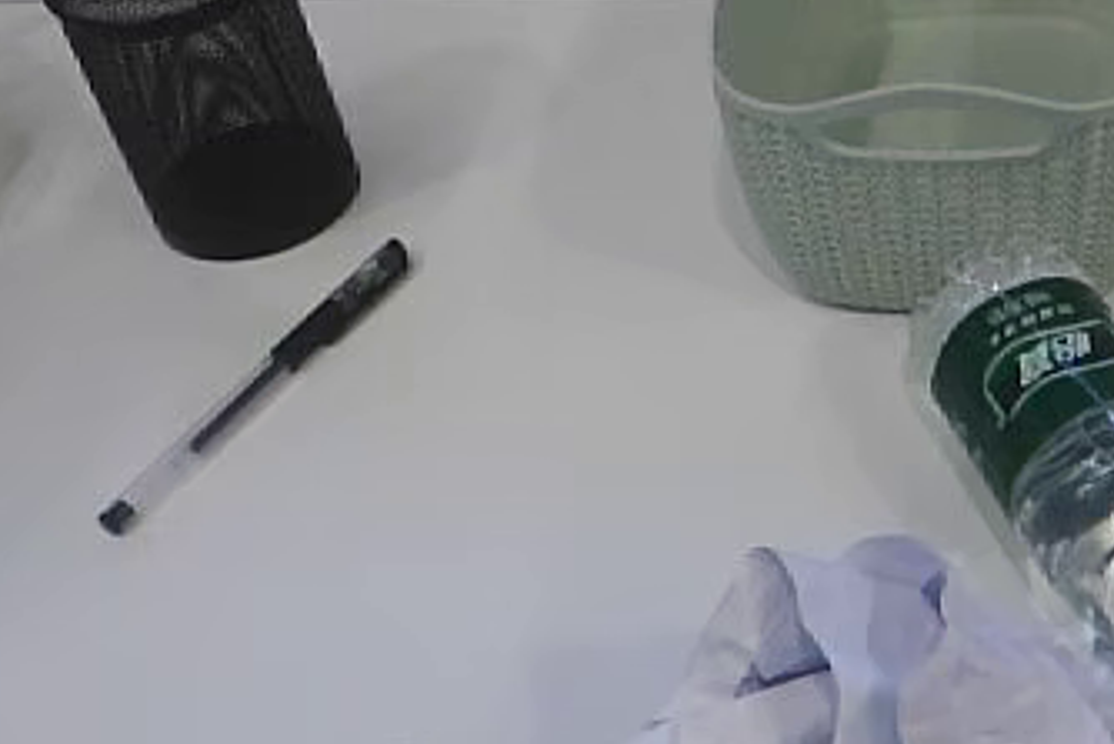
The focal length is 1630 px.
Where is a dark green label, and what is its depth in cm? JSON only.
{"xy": [1035, 358], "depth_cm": 45.6}
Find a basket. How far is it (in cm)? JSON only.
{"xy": [955, 8], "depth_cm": 67.2}
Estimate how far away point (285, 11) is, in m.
0.574
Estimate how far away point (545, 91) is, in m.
0.673
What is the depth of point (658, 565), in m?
0.493
